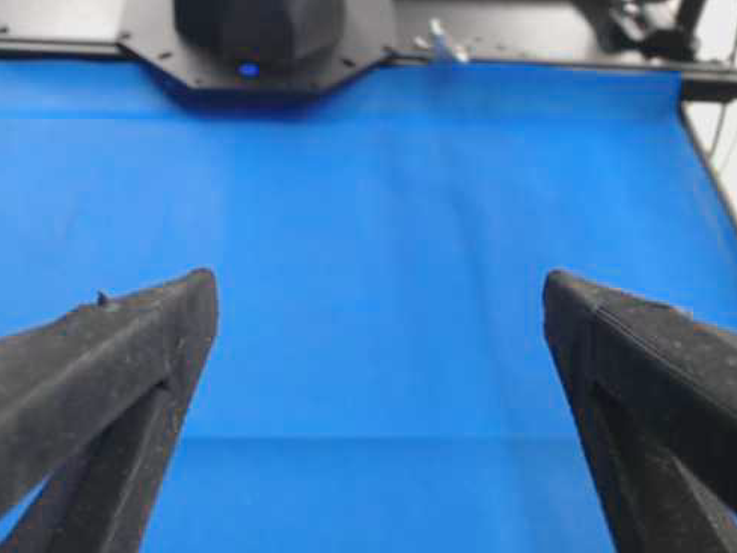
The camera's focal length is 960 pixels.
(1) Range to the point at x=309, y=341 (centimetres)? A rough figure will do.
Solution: That's 53 cm.
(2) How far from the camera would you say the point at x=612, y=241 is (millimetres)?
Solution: Depth: 607 mm.
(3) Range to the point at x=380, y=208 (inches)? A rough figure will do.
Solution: 24 in or so.
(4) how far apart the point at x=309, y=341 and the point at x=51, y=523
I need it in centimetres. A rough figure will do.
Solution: That's roughly 40 cm.
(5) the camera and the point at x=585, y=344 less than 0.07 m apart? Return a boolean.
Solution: false
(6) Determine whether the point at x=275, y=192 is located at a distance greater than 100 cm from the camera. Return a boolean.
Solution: false
